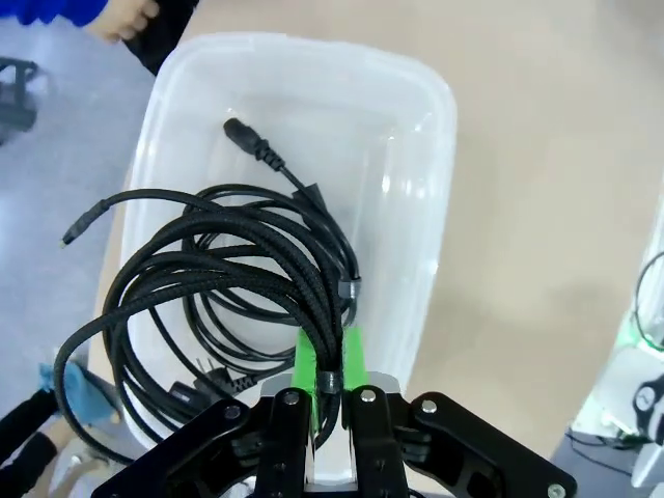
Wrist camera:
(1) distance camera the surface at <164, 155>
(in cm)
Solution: 25.7 centimeters
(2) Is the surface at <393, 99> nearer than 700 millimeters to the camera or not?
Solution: yes
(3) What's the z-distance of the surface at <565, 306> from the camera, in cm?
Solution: 36.5 centimeters
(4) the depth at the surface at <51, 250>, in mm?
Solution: 1260 millimeters
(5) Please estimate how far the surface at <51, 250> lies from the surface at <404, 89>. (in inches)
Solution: 62.3 inches
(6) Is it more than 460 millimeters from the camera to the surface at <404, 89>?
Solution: no
